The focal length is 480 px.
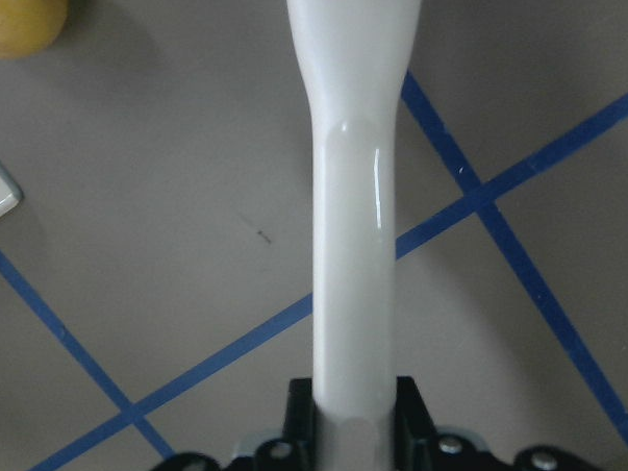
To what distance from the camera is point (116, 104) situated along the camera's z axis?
244mm

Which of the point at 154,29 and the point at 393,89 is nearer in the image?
the point at 393,89

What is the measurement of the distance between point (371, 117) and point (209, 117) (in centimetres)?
13.2

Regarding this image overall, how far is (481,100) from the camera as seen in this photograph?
0.22m

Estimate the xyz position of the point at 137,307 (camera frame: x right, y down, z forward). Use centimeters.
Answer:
(-10.0, 4.1, 27.4)

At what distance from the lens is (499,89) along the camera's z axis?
22.1cm

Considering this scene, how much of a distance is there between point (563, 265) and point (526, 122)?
7.4 centimetres

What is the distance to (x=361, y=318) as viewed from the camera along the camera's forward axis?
12.9cm

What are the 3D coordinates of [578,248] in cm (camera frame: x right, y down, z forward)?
(13.1, 0.6, 23.7)

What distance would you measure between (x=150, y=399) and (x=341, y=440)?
7.78 inches

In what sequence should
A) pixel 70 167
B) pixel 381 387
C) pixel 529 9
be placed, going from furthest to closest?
pixel 70 167, pixel 529 9, pixel 381 387

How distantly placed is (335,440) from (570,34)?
198mm

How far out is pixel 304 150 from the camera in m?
0.24

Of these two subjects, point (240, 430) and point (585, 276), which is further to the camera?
point (240, 430)

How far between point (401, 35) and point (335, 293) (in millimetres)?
74

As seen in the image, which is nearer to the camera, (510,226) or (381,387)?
(381,387)

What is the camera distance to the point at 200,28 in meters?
0.23

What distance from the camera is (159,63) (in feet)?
0.77

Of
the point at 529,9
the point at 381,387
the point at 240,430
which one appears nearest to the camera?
the point at 381,387

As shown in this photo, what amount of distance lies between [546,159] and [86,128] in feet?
0.75

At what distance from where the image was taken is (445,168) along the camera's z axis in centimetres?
23.4

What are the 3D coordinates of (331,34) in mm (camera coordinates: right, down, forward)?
(5, -55, 131)

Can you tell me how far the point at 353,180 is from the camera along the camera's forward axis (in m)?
0.13
